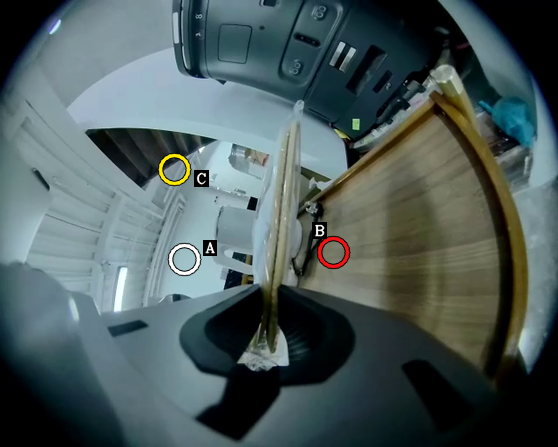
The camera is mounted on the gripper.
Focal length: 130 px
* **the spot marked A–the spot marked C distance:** 2.08 m
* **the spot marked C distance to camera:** 2.45 m
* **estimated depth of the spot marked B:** 0.24 m
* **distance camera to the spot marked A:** 2.78 m
